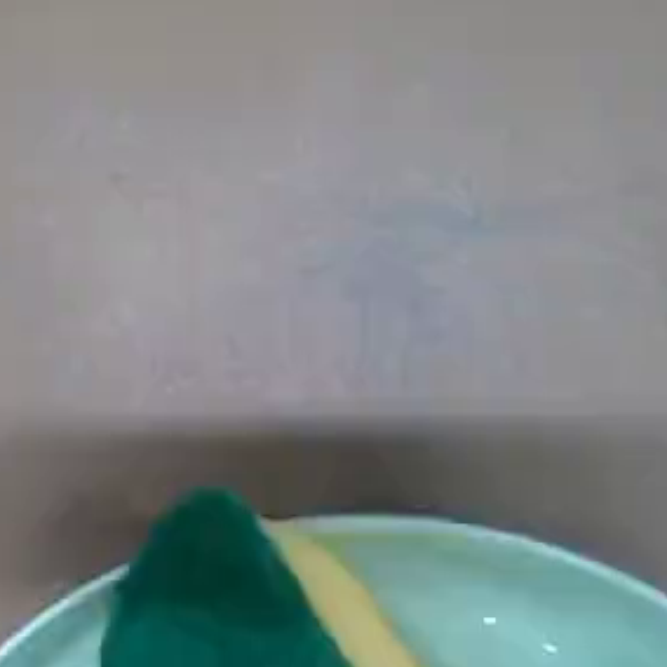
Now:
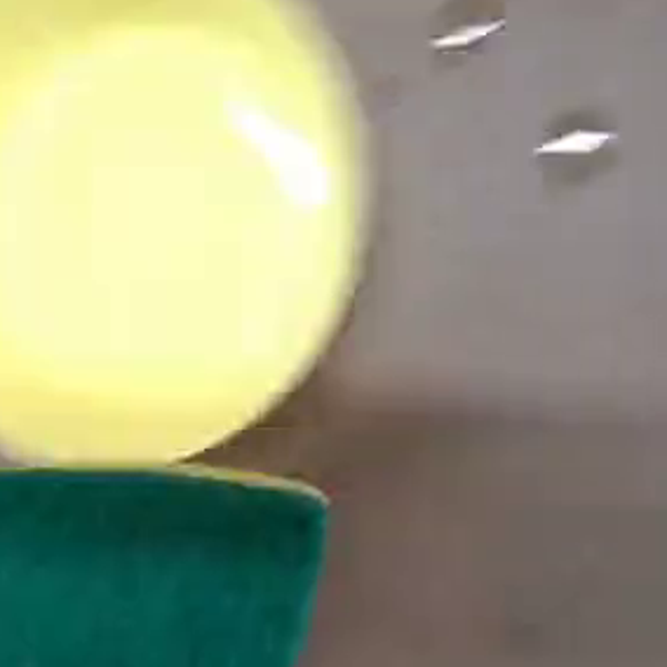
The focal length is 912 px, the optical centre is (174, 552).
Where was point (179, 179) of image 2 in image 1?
out of view
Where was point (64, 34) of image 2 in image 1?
out of view
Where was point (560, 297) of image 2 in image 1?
out of view
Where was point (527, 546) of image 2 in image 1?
out of view
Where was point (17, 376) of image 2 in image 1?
out of view
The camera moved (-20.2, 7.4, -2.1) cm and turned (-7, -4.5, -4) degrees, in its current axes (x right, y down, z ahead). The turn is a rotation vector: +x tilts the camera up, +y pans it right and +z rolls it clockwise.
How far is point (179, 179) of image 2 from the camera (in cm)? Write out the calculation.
Same point in image 1: out of view, so can't triangulate
Estimated depth ~ 23.7 cm
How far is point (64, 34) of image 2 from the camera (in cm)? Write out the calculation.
Same point in image 1: out of view, so can't triangulate
Estimated depth ~ 22.4 cm
